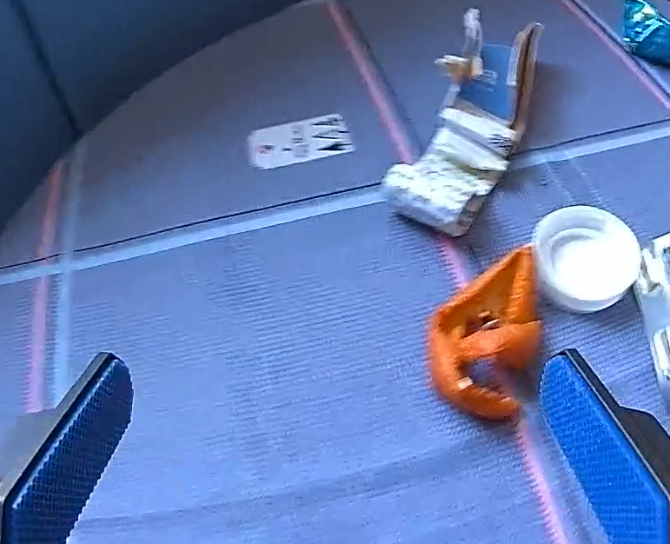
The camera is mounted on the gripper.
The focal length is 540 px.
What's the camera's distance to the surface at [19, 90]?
0.256 meters

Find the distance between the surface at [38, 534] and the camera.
0.069 meters

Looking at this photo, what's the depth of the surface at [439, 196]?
0.187 meters

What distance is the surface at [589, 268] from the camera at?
0.182 meters

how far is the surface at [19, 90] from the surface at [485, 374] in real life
0.280 meters

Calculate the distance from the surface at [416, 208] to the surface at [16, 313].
0.166 meters

